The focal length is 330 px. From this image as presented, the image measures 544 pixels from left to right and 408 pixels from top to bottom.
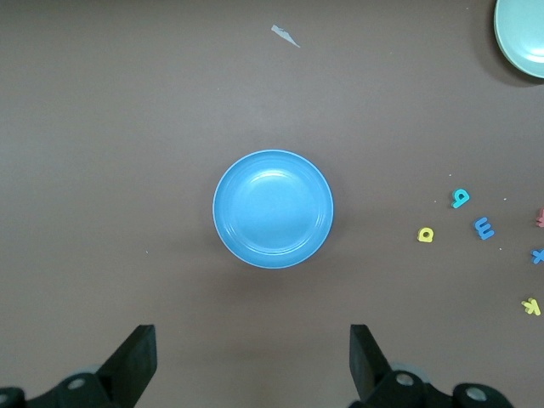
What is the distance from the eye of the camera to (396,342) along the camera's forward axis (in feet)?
1.967

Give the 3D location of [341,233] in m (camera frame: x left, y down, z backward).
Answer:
(-0.115, 0.044, -0.570)

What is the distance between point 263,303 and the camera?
587mm

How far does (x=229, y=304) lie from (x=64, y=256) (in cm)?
30.2

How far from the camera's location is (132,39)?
0.522 metres

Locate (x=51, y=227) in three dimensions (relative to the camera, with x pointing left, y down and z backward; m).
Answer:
(0.386, 0.034, -0.564)

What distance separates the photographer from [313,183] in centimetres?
54.6

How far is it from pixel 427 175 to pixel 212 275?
1.342 ft

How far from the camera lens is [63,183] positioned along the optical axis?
0.553 meters

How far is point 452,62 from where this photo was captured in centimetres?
53.2

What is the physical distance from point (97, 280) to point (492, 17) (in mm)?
793

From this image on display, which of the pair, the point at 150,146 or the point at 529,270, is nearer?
the point at 150,146

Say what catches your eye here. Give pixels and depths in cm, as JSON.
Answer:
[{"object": "blue plate", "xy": [272, 208], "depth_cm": 55.7}]

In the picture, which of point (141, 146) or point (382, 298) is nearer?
point (141, 146)

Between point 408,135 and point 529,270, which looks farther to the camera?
point 529,270

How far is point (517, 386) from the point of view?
614mm

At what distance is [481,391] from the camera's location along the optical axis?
95mm

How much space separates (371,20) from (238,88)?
23.8 centimetres
